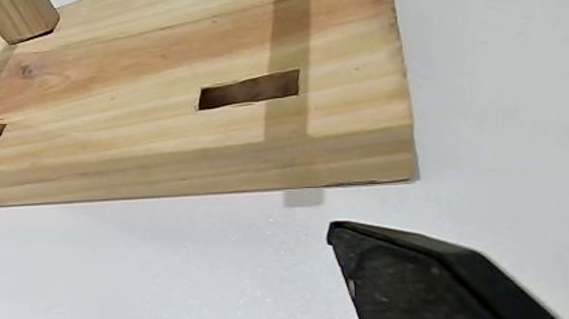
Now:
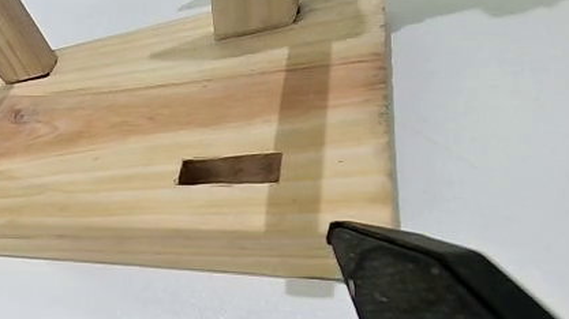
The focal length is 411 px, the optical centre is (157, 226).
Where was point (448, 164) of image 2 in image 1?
[438, 97]
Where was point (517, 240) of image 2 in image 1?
[501, 161]
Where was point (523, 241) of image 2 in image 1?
[506, 162]
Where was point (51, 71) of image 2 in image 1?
[54, 28]
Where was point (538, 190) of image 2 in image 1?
[522, 115]
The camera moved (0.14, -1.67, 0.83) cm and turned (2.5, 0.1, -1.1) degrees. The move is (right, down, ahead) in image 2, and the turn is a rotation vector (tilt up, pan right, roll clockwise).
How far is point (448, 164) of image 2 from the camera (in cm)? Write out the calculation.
Same point in image 1: (438, 97)
Lens distortion: small
With the camera's turn undone = (438, 97) rotated by (-2.5, -0.1, 1.1) degrees = (436, 122)
Shift in y = 122 − 164 = -42 px
Pixels from centre = 122 − 226 = -104 px
Depth = (focal length × move down − pixels from centre × move ahead) ÷ shift = (411 × (-1.67) − (-104) × 0.83) ÷ (-42) = (-686.37 − (-86.32)) ÷ (-42) = -600.05 ÷ (-42) = 14.3 cm
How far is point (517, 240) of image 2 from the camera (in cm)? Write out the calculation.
Same point in image 1: (501, 161)
Lens distortion: small
With the camera's turn undone = (501, 161) rotated by (-2.5, -0.1, 1.1) degrees = (499, 186)
Shift in y = 186 − 240 = -54 px
Pixels from centre = 186 − 226 = -40 px
Depth = (focal length × move down − pixels from centre × move ahead) ÷ shift = (411 × (-1.67) − (-40) × 0.83) ÷ (-54) = (-686.37 − (-33.2)) ÷ (-54) = -653.17 ÷ (-54) = 12.1 cm
